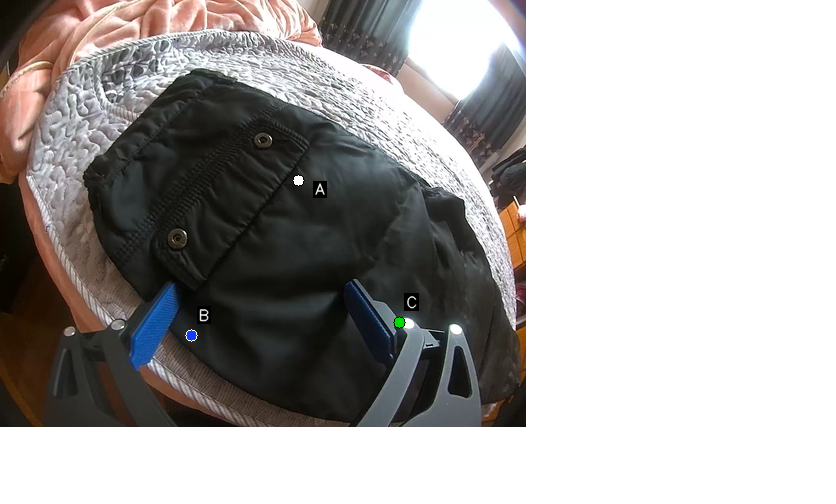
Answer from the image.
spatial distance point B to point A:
0.110 m
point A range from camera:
0.119 m
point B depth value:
0.095 m
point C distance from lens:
0.063 m
